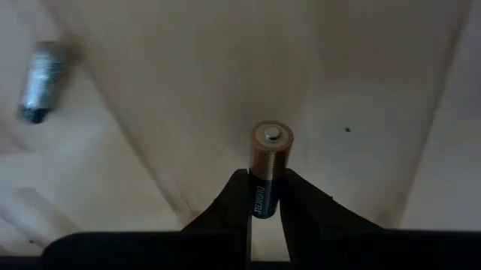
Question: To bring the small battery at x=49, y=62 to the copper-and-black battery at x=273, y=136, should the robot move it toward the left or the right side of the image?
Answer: right

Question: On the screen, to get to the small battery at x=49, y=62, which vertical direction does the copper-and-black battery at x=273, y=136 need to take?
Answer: up

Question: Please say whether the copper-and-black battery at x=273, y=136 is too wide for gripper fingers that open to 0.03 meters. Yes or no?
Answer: no

